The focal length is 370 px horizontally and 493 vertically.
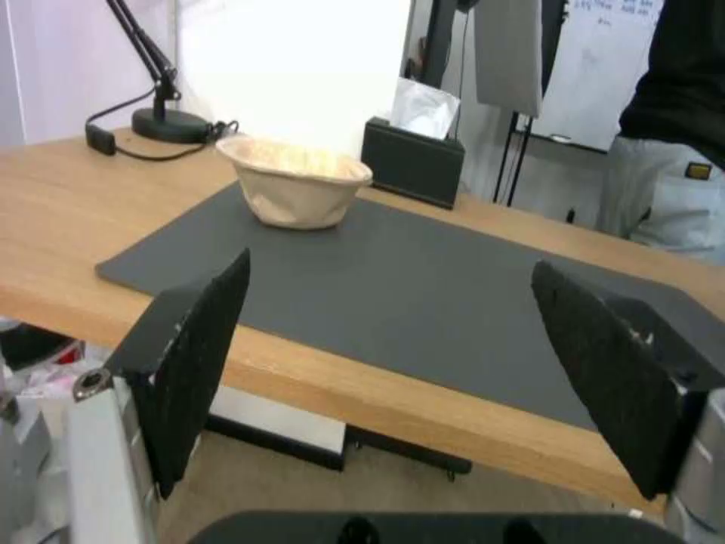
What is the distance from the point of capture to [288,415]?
4.102 ft

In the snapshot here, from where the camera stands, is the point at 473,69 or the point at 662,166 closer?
the point at 662,166

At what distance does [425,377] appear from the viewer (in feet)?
1.04

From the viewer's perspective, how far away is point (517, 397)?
32.2 cm

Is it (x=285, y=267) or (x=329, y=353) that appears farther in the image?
(x=285, y=267)

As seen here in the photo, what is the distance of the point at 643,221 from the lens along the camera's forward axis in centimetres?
107.6

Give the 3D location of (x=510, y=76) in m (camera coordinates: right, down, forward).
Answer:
(0.744, -0.732, 1.794)

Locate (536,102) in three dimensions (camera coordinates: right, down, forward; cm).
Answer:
(82.1, -60.1, 169.1)

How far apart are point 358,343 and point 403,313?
74 millimetres

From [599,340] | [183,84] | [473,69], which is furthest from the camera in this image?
[473,69]

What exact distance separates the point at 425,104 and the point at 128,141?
1.859 feet

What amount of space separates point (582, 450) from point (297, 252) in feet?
1.07

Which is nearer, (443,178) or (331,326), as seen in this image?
(331,326)

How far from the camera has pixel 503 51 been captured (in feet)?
5.90

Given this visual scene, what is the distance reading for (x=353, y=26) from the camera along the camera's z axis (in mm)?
819

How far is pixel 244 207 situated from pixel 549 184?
9.269ft

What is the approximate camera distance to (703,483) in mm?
73

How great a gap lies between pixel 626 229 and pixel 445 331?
1.06 m

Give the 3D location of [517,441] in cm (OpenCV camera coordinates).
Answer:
(12.2, 9.7, 28.2)

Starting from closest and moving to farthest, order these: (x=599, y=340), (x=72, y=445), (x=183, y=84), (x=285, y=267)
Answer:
1. (x=72, y=445)
2. (x=599, y=340)
3. (x=285, y=267)
4. (x=183, y=84)

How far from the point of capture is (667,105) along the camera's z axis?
1.03 meters

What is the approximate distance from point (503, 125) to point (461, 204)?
2.35m

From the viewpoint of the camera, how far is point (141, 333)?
0.284ft
